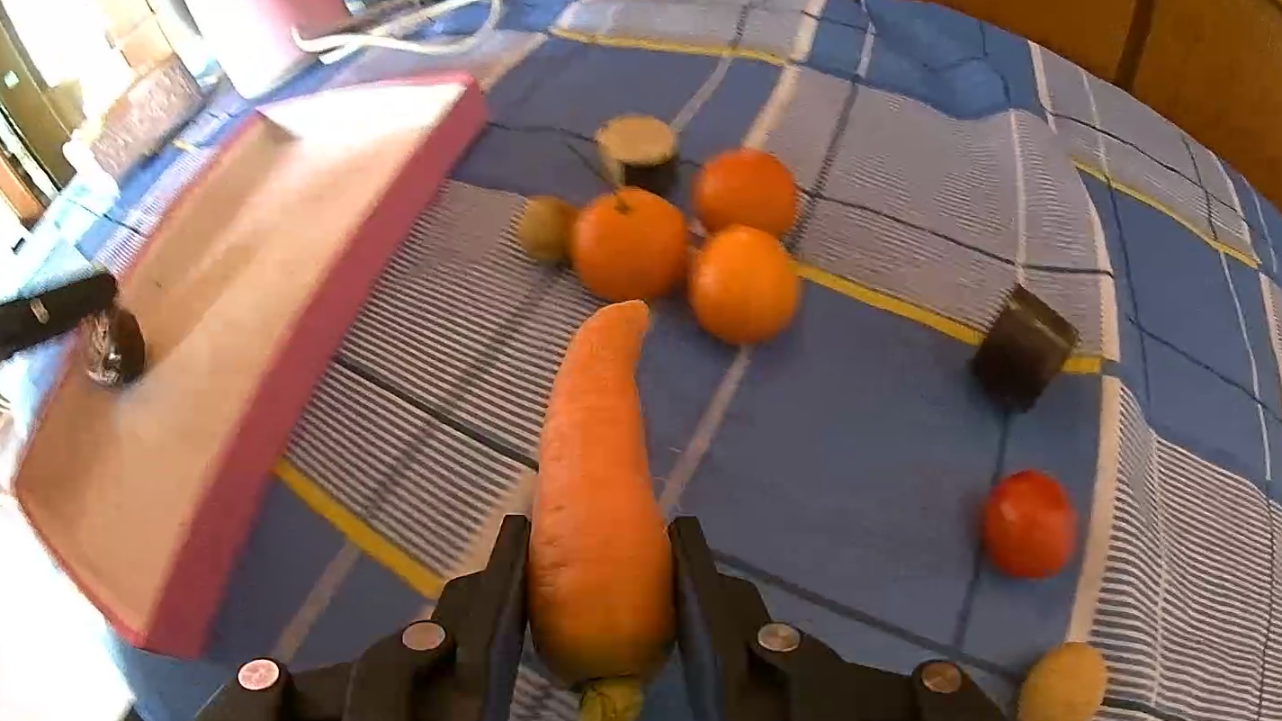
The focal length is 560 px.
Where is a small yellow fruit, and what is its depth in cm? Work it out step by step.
Location: (543, 228)
Opposite edges: (538, 261), (551, 197)
Size in the image = √((551 - 538)² + (261 - 197)²) = 65 px
Physical size ≈ 2.5 cm
Distance from the camera = focal length × physical size / size in the image = 560 × 2.5 / 65 = 21.5 cm
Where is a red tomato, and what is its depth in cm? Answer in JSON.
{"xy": [1027, 520], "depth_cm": 11.0}
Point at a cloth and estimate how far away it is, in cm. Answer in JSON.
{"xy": [958, 163], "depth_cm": 20.8}
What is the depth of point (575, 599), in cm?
9.5
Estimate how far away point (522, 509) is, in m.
0.156
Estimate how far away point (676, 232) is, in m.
0.179
